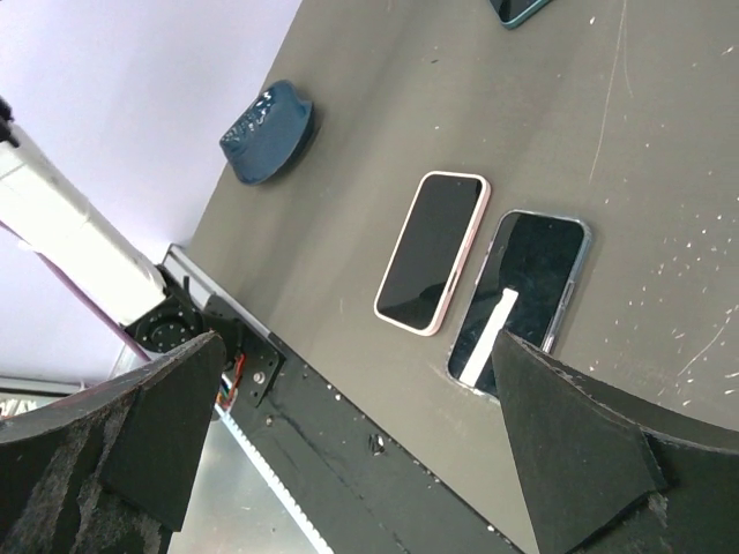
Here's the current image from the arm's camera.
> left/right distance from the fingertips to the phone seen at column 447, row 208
Should be 76 millimetres right.
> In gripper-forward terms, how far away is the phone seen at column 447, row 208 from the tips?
Roughly 238 millimetres ahead of the tips.
